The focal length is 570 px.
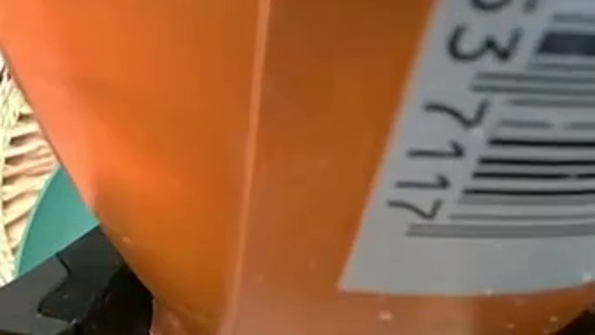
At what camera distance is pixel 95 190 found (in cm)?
6.1

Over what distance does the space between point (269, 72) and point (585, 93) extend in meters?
0.03

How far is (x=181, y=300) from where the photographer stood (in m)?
0.07

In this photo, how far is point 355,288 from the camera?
0.200ft

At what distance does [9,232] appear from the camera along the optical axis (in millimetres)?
349

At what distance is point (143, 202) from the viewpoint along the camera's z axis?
58 mm

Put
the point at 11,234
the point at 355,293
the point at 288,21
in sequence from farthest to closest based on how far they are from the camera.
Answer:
the point at 11,234 > the point at 355,293 > the point at 288,21

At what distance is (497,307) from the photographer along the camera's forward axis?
0.07m

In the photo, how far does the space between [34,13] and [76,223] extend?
295 mm

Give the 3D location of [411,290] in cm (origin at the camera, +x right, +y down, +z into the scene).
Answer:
(1.2, 1.2, 6.1)

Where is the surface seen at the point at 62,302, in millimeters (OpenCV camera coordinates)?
(-26, 15, 62)

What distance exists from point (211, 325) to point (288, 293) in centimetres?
1.3

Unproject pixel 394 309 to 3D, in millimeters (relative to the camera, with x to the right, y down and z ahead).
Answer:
(10, 15, 64)

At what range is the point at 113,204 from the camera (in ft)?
0.20

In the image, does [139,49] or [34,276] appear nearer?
[139,49]

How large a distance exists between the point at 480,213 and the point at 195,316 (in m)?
0.04

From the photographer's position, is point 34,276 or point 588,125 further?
point 34,276

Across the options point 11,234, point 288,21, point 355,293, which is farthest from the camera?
point 11,234

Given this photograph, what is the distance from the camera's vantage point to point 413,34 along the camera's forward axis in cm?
4.1

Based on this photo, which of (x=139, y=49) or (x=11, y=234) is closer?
(x=139, y=49)

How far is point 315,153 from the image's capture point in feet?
0.16

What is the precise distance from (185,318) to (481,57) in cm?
4.9
